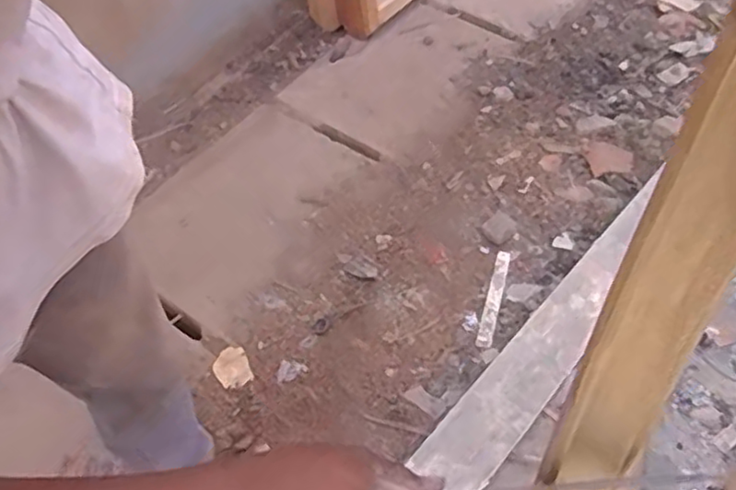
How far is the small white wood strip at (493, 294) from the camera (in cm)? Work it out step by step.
Opposite edges: (504, 251), (481, 349)
Physical span ≈ 19.5 cm
Apparent span = √((504 - 481)² + (349 - 251)²) = 101 px
Focal length ≈ 650 px
Distance = focal length · physical span / apparent span = 650 · 19.5 / 101 = 125.5 cm
